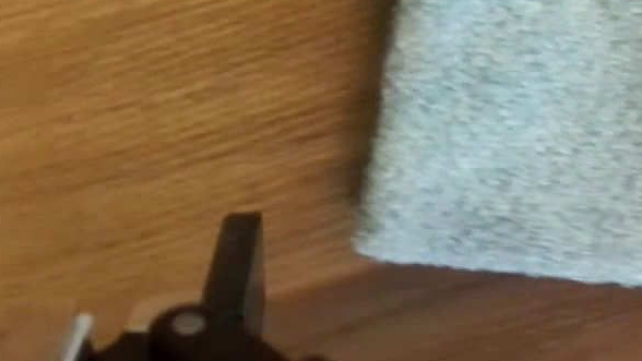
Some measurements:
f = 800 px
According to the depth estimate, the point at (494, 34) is 8 inches from the camera.
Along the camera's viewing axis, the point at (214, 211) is 9 inches out.
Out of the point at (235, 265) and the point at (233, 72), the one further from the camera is the point at (233, 72).
